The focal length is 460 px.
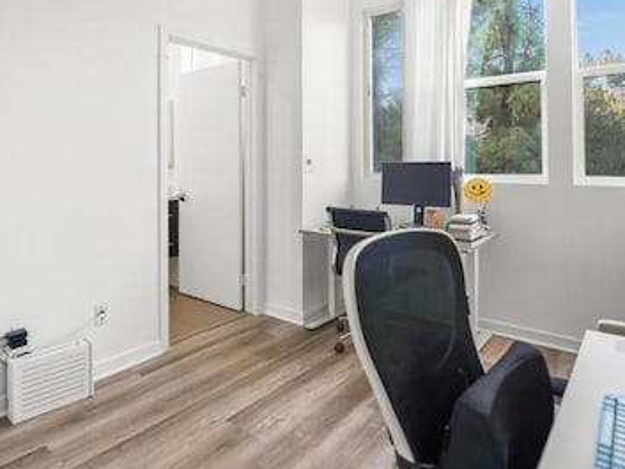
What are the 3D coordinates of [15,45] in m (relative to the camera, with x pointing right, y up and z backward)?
(-1.58, 1.00, -2.25)

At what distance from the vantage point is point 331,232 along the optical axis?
11.2 feet

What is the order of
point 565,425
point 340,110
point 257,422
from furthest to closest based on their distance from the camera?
point 340,110 > point 257,422 > point 565,425

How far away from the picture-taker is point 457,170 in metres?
3.40

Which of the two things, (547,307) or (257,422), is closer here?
(257,422)

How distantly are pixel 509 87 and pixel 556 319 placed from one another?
5.60 feet

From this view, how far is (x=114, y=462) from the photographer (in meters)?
2.11

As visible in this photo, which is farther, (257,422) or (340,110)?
(340,110)

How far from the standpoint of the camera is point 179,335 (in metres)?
3.50

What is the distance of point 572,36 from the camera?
3.09m

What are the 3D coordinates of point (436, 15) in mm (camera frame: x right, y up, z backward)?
(980, 1761, -3502)

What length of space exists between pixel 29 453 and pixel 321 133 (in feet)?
9.30

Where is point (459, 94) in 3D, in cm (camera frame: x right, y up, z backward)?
(112, 109, -345)

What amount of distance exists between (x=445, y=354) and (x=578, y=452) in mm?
348

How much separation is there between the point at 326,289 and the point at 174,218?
204 cm

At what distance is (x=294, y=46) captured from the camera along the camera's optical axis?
11.6ft

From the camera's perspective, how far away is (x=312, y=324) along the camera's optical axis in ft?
12.3

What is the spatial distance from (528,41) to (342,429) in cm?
292

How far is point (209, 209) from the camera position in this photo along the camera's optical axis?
13.4 ft

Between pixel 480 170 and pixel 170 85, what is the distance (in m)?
3.16

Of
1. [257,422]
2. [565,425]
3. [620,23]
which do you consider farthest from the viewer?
[620,23]

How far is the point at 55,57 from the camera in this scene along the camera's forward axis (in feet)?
7.93

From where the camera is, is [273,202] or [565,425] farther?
[273,202]
